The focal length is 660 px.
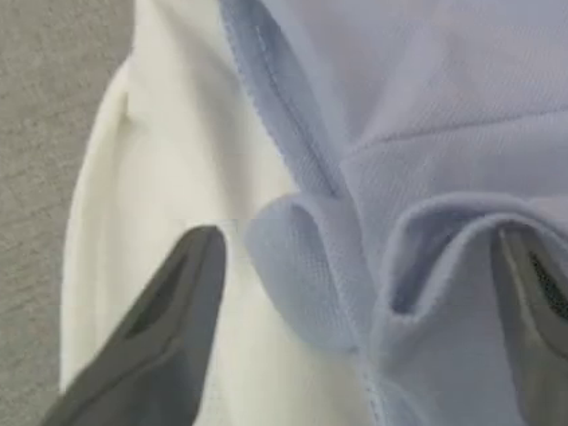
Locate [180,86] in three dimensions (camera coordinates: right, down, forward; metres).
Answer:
(-0.026, -0.032, 0.169)

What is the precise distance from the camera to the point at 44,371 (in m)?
0.169

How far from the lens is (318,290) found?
0.137 metres

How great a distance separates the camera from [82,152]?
19.3 centimetres

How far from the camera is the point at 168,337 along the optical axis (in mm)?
83

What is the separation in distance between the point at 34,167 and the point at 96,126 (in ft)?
0.072

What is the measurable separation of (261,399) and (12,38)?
0.470ft

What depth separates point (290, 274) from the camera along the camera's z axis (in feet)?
0.457

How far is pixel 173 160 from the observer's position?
0.173 metres

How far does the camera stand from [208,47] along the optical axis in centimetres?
17.0

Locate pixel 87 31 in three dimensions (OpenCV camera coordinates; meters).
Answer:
(-0.061, -0.057, 0.215)

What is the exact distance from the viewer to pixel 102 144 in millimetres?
183

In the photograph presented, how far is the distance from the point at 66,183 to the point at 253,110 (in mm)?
57

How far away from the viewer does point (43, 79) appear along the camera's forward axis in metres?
0.207

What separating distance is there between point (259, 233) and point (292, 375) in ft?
0.108

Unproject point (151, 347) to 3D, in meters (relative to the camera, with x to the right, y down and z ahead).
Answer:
(-0.015, 0.016, 0.082)
